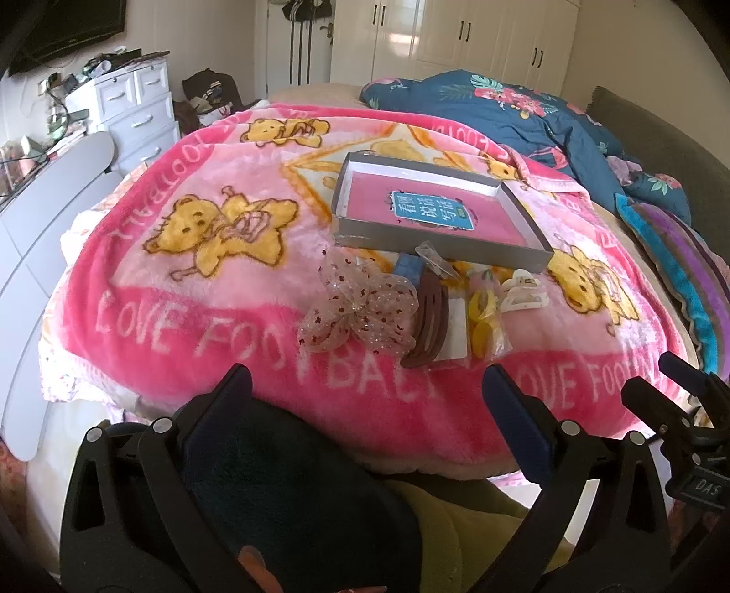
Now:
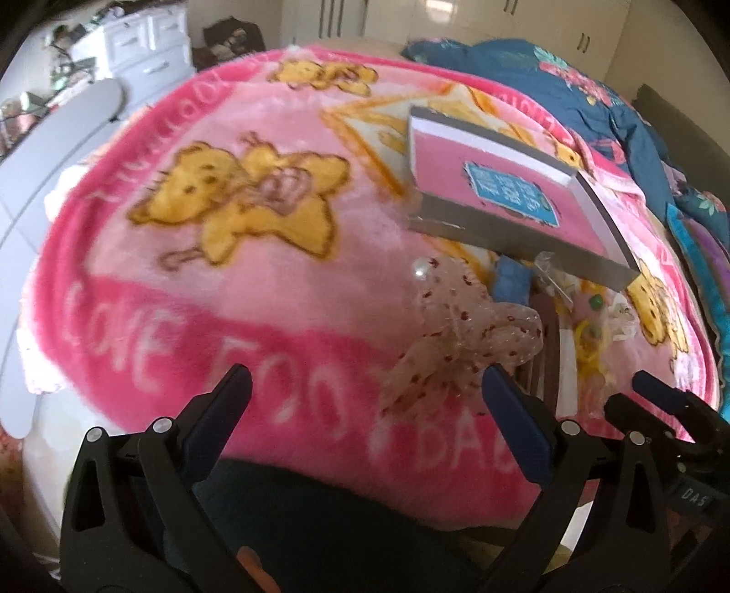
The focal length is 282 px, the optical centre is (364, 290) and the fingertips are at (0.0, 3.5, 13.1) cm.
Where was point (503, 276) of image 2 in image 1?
[399, 266]
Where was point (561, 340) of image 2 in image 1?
[451, 305]
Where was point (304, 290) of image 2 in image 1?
[262, 285]
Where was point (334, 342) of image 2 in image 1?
[278, 310]
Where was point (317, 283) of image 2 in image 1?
[270, 281]
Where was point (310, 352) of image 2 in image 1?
[263, 318]
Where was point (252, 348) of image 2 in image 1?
[229, 321]
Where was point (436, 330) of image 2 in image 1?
[335, 295]
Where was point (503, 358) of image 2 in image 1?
[392, 315]
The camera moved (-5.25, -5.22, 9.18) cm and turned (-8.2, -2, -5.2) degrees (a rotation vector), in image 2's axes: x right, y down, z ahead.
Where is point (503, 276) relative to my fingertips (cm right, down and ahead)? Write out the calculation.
Same point in image 1: (399, 266)
Lens distortion: too large to triangulate
Depth ≈ 18.8 cm
Right of the camera ≈ 10.1 cm
Down from the camera ≈ -1.0 cm
Offset = (right, down, depth) - fingertips = (10.1, -1.0, 18.8) - (0.0, 3.5, 13.1) = (10.1, -4.5, 5.7) cm
If I closed now, would that point be between the fingertips? no
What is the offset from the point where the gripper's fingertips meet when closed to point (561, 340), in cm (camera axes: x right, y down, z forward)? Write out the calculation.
Same point in image 1: (451, 305)
Lens distortion: too large to triangulate
Depth ≈ 17.0 cm
Right of the camera ≈ 14.7 cm
Down from the camera ≈ 3.7 cm
Offset = (right, down, depth) - fingertips = (14.7, 3.7, 17.0) - (0.0, 3.5, 13.1) = (14.7, 0.2, 3.9) cm
If I closed now, would that point be between the fingertips? no
